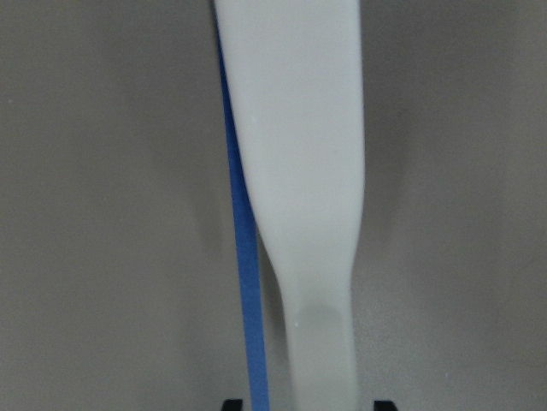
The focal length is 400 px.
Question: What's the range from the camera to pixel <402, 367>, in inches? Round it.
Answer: 8 in.

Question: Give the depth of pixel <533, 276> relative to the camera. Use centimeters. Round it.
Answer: 19 cm.

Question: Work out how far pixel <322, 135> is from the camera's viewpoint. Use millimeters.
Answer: 148 mm.

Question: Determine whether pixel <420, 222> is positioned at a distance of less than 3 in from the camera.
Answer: No.

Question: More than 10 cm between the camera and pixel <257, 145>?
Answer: Yes.

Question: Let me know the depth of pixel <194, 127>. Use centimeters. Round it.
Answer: 17 cm.

